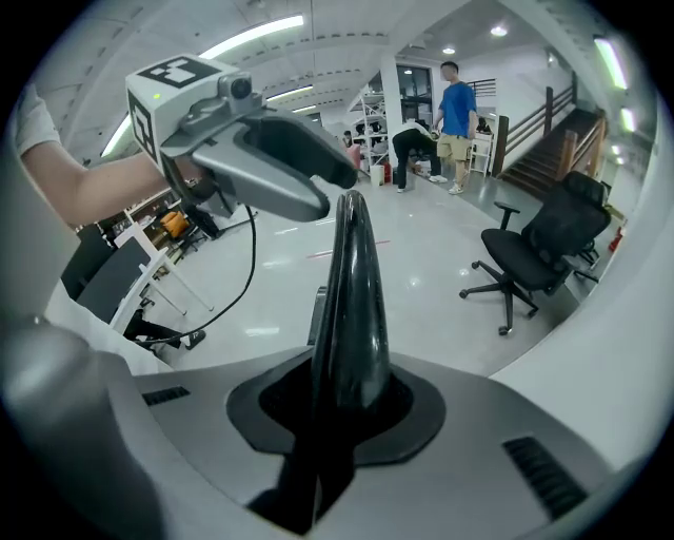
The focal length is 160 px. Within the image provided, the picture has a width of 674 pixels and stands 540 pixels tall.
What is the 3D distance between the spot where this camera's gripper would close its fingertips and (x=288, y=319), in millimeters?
1184

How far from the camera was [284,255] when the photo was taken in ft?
5.863

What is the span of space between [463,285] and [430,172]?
6.941 feet

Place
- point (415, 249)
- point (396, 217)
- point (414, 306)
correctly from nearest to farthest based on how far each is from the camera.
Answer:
1. point (414, 306)
2. point (415, 249)
3. point (396, 217)

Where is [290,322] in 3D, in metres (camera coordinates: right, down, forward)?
(-0.385, 0.418, 1.142)

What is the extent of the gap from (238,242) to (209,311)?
4.460 feet

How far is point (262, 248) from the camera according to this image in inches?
79.28

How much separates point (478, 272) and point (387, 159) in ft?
10.327

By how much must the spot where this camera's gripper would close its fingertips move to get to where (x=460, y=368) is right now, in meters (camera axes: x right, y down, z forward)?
(0.706, 0.537, 0.591)

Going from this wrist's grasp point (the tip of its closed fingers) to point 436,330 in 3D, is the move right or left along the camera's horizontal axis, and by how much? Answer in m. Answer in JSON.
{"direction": "right", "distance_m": 0.632}

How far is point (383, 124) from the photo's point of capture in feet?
9.029

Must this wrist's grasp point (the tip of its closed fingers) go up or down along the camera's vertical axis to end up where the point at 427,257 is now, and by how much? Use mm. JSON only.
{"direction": "up", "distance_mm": 142}

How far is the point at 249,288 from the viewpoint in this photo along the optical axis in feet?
4.887

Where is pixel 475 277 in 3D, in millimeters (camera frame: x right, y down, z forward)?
(1140, 90, 1103)

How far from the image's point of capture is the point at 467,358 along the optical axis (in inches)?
28.64

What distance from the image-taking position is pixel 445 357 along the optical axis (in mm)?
772

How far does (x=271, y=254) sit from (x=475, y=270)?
2177 millimetres

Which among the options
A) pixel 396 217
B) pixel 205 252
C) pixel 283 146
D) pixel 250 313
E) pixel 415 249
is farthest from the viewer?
pixel 205 252

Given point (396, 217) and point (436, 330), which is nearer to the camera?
point (436, 330)

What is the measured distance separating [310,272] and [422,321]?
1050mm

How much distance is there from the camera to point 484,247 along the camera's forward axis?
131.5 cm

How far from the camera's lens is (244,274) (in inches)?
65.59

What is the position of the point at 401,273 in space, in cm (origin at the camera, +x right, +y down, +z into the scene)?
(52.3, 5.4, 130.4)

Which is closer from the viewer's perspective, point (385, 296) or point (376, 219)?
point (385, 296)

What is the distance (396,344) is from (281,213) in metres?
1.033

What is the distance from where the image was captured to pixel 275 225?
2498mm

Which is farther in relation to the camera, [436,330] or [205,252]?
[205,252]
